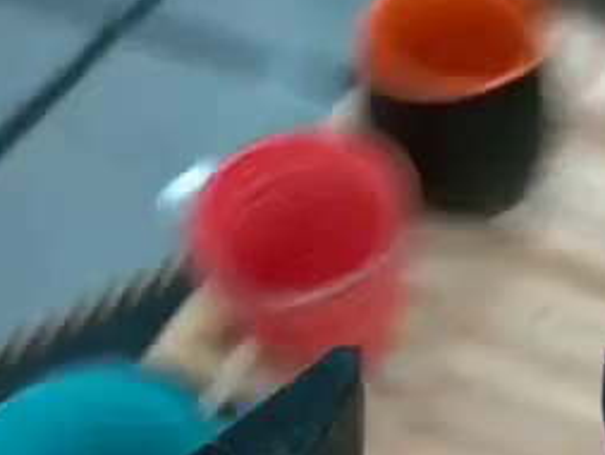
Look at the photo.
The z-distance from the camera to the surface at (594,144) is 0.650m.
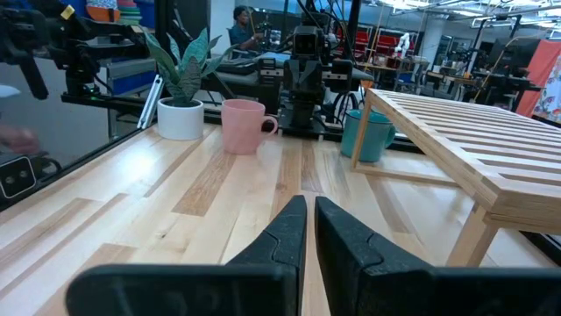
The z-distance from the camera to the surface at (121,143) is 0.589m.
